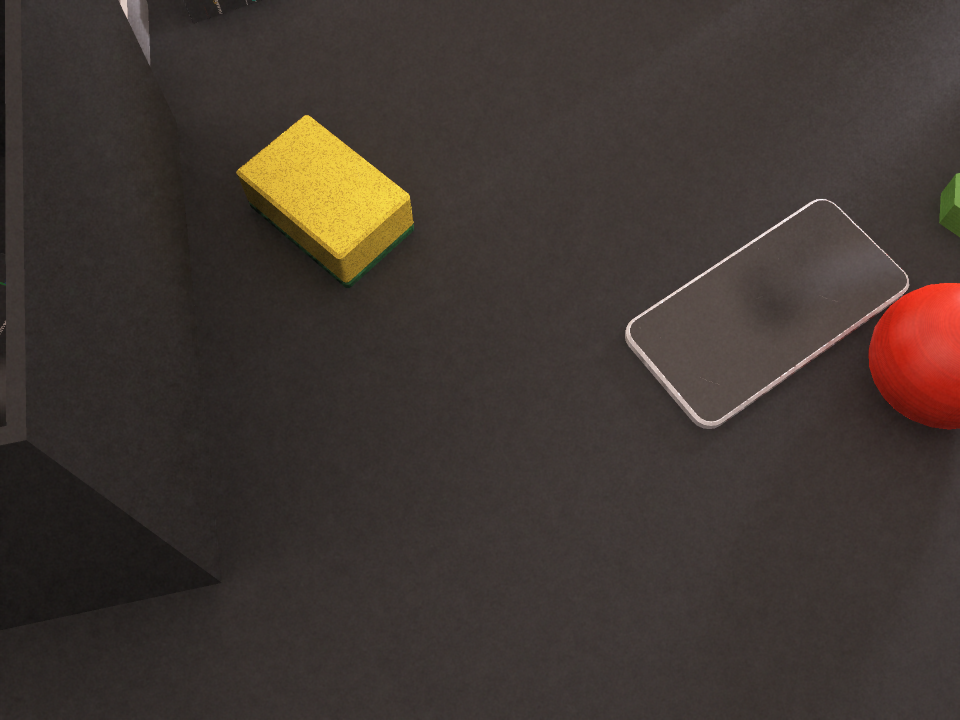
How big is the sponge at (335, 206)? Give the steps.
Actual size ≈ 9.4 cm
Edges: (266, 147), (389, 251)
Apparent size = √((389 − 266)² + (251 − 147)²) = 161 px
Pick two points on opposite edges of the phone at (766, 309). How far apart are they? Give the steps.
Actual size ≈ 7.6 cm
Edges: (729, 256), (805, 363)
Apparent size = √((805 − 729)² + (363 − 256)²) = 131 px
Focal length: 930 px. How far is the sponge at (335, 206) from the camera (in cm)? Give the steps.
Depth = focal length × actual size ÷ apparent size = 930 × 9.4 ÷ 161 = 54.3 cm
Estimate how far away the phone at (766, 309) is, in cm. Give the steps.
Depth = focal length × actual size ÷ apparent size = 930 × 7.6 ÷ 131 = 54.0 cm
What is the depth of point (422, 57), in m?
0.62
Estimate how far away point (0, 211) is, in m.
0.56
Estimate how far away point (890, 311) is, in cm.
48.5
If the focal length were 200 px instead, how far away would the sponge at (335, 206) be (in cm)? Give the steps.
Depth = focal length × actual size ÷ apparent size = 200 × 9.4 ÷ 161 = 11.7 cm
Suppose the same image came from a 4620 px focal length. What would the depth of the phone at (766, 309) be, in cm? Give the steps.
Depth = focal length × actual size ÷ apparent size = 4620 × 7.6 ÷ 131 = 268.0 cm
